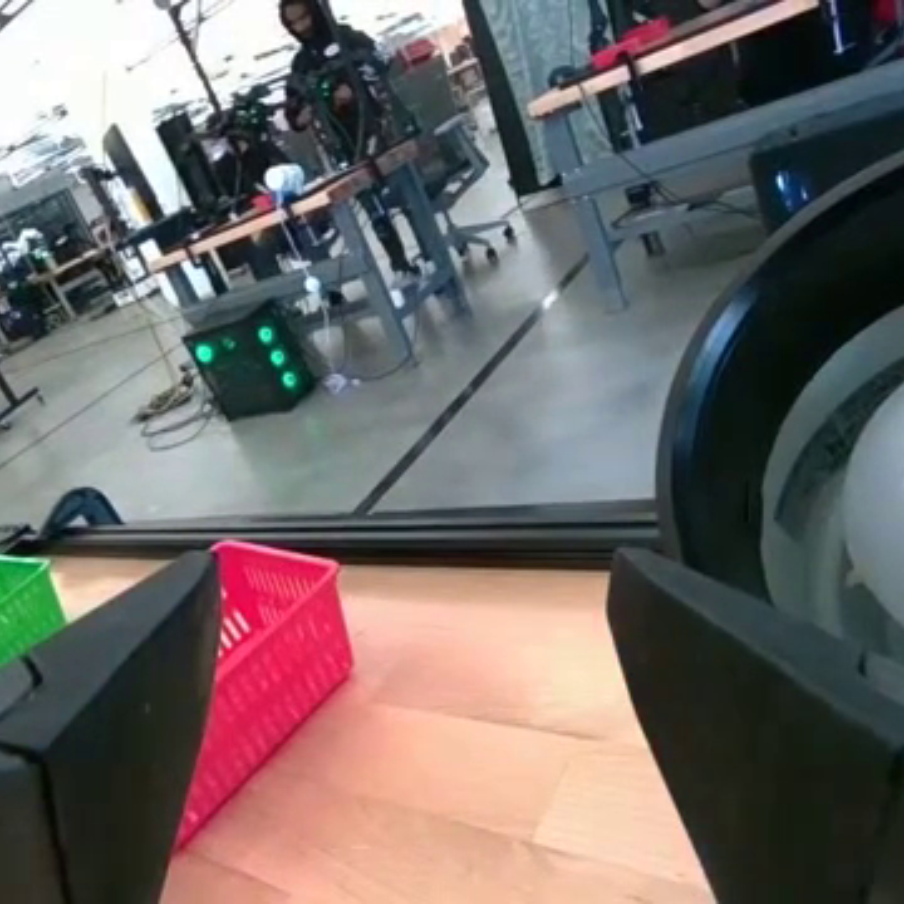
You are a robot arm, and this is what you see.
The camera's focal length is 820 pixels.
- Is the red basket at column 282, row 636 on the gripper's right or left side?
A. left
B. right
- A
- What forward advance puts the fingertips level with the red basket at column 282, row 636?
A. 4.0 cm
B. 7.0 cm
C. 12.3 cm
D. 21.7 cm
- D
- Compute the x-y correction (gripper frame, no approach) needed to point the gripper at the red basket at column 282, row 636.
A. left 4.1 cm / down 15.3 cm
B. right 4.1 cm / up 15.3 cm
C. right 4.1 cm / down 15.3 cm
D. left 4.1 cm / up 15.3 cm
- A
